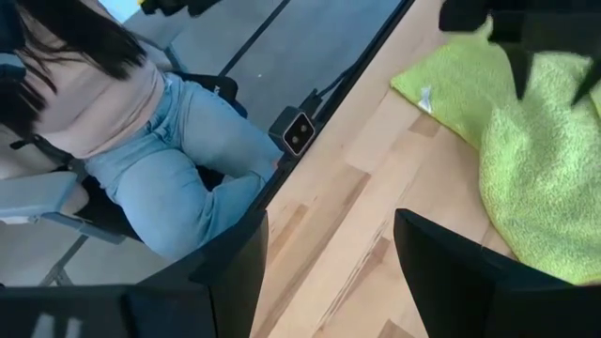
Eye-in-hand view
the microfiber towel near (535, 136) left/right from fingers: right 8.8 in
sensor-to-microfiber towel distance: 12.0 in
